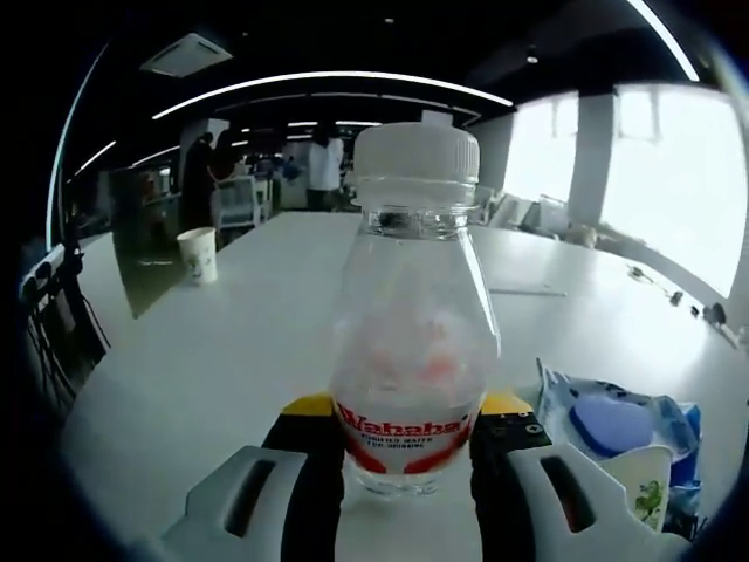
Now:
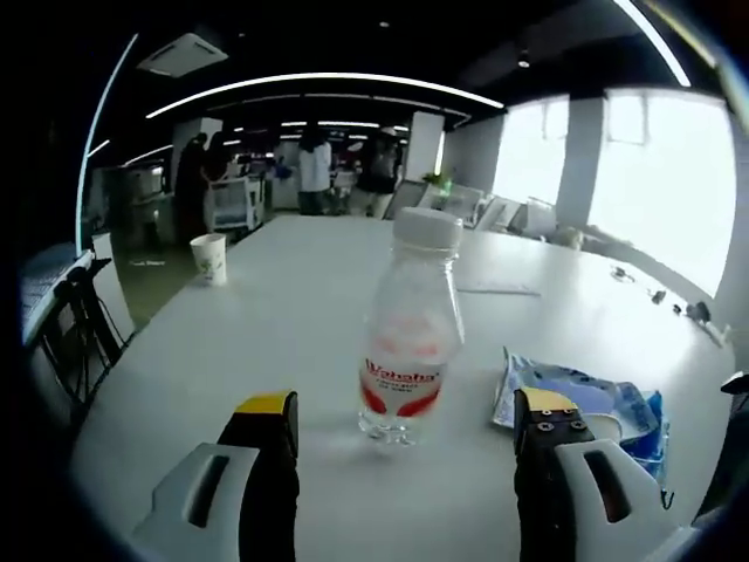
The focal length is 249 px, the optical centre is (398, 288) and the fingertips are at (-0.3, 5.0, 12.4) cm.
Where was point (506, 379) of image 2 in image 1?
[541, 401]
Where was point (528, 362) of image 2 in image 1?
[563, 377]
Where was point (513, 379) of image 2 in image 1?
[548, 401]
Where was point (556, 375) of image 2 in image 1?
[592, 390]
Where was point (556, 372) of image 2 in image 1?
[592, 387]
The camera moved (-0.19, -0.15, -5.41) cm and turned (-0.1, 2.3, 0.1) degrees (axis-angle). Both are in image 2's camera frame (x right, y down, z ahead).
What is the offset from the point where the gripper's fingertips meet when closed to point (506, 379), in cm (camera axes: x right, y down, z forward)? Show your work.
In image 1: (541, 401)
Lens distortion: too large to triangulate
Depth by eye ≈ 23.2 cm
Right of the camera ≈ 11.3 cm
Down from the camera ≈ 9.6 cm
Offset = (right, down, depth) − fingertips = (11.3, 9.6, 23.2) − (-0.3, 5.0, 12.4) = (11.6, 4.6, 10.8) cm
Between the fingers? no
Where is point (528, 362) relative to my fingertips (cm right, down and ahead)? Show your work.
In image 1: (563, 377)
Lens distortion: too large to triangulate
Depth by eye ≈ 26.4 cm
Right of the camera ≈ 15.8 cm
Down from the camera ≈ 9.0 cm
Offset = (right, down, depth) − fingertips = (15.8, 9.0, 26.4) − (-0.3, 5.0, 12.4) = (16.1, 4.0, 14.0) cm
Between the fingers? no
